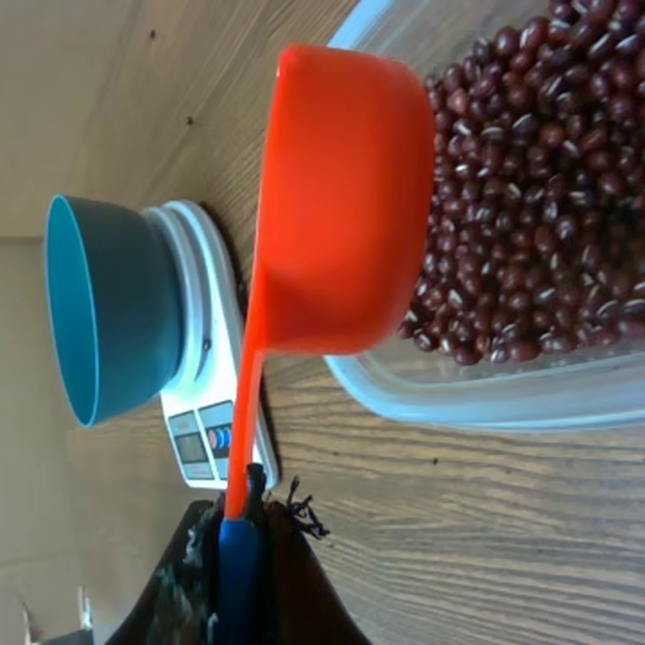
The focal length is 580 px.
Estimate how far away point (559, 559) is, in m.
0.21
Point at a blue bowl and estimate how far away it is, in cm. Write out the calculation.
Position in the image: (111, 275)
Edges: (102, 203), (128, 409)
Apparent size = √((128 − 102)² + (409 − 203)²) = 208 px
Real size ≈ 13.8 cm
Distance = focal length × real size / apparent size = 580 × 13.8 / 208 = 38.5 cm
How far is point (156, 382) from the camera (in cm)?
39.9
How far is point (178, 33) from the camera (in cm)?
45.6
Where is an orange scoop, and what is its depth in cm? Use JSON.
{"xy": [346, 169], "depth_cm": 9.4}
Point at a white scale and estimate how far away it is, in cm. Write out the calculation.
Position in the image: (199, 393)
Edges: (189, 201), (211, 487)
Apparent size = √((211 − 189)² + (487 − 201)²) = 287 px
Real size ≈ 21.5 cm
Distance = focal length × real size / apparent size = 580 × 21.5 / 287 = 43.4 cm
